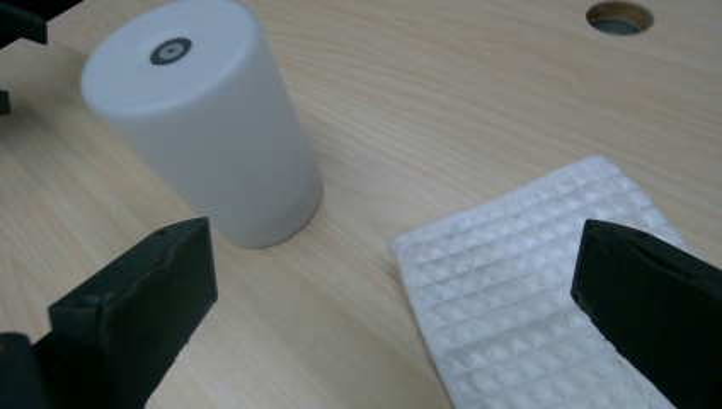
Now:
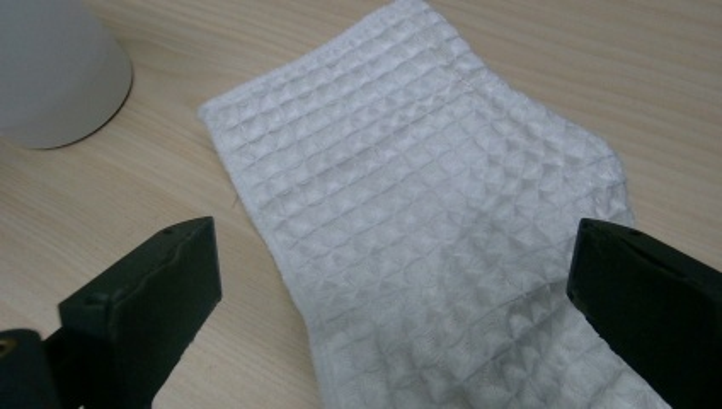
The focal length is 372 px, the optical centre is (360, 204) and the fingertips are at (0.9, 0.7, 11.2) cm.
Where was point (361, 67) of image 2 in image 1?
[547, 222]
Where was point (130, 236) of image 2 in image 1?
[314, 349]
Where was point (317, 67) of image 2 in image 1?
[502, 214]
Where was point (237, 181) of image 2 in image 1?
[421, 319]
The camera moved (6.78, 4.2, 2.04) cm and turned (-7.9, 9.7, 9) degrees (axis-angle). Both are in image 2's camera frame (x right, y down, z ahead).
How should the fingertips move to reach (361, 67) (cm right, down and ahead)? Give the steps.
Same point in image 1: (547, 222)
Lens distortion: small
Without the rotation = (547, 222) rotated by (7.9, -9.7, -9) degrees = (471, 148)
Disparity in x = 471 - 361 = 110 px
Pixels from centre = 471 - 360 = 111 px
Depth = (focal length × move right - pixels from centre × move ahead) / disparity = (372 × 6.78 - 111 × 2.04) / 110 = (2522.16 - 226.44) / 110 = 2295.72 / 110 = 20.9 cm
Right of the camera = (x - centre x) × depth / focal length = (361 - 360) × 20.9 / 372 = 0.1 cm
Down from the camera = (y - centre y) × depth / focal length = (67 - 204) × 20.9 / 372 = -7.7 cm
Offset = (right, down, depth) - fingertips = (0.1, -7.7, 20.9) - (0.9, 0.7, 11.2) = (-0.8, -8.4, 9.7) cm
Is that point where the fingertips would close? no
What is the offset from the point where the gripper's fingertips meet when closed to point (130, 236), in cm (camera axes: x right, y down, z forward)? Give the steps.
Same point in image 1: (314, 349)
Lens distortion: small
Without the rotation = (314, 349) rotated by (7.9, -9.7, -9) degrees = (271, 306)
Disparity in x = 271 - 130 = 141 px
Pixels from centre = 271 - 360 = -89 px
Depth = (focal length × move right - pixels from centre × move ahead) / disparity = (372 × 6.78 - (-89) × 2.04) / 141 = (2522.16 - (-181.56)) / 141 = 2703.72 / 141 = 19.2 cm
Right of the camera = (x - centre x) × depth / focal length = (130 - 360) × 19.2 / 372 = -11.9 cm
Down from the camera = (y - centre y) × depth / focal length = (236 - 204) × 19.2 / 372 = 1.7 cm
Offset = (right, down, depth) - fingertips = (-11.9, 1.7, 19.2) - (0.9, 0.7, 11.2) = (-12.8, 1.0, 8.0) cm
Is that point where the fingertips would close? no
